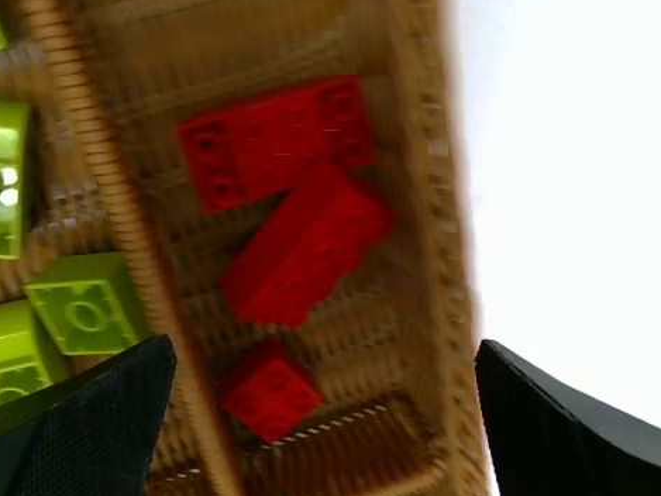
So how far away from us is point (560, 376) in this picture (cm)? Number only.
30.8
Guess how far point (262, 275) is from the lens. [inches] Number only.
7.8
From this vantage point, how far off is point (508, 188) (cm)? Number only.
25.5
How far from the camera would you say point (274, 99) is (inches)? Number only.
7.5
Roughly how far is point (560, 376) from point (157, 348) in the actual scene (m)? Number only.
0.248
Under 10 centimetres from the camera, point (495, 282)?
no
